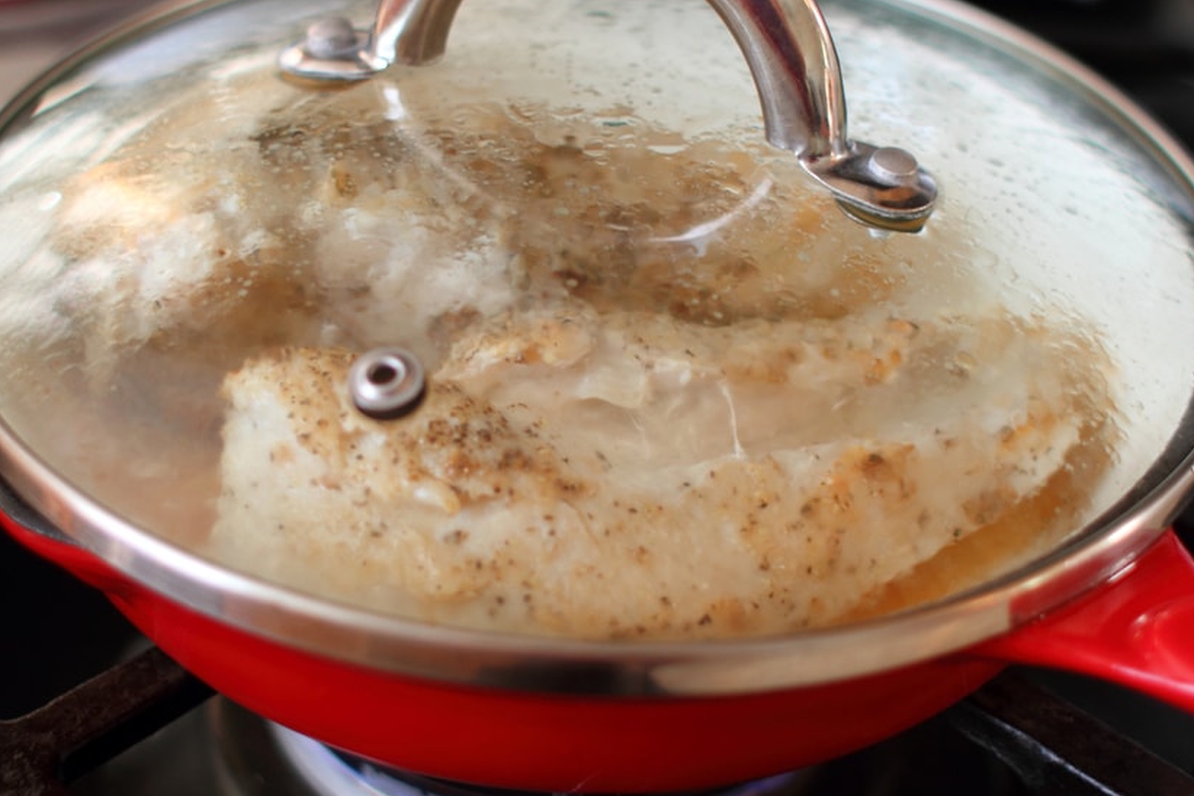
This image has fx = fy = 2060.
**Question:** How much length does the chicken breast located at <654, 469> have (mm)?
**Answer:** Approximately 159 mm.

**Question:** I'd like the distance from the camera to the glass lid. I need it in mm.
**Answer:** Approximately 390 mm.

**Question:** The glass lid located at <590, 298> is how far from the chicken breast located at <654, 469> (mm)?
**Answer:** Approximately 38 mm.

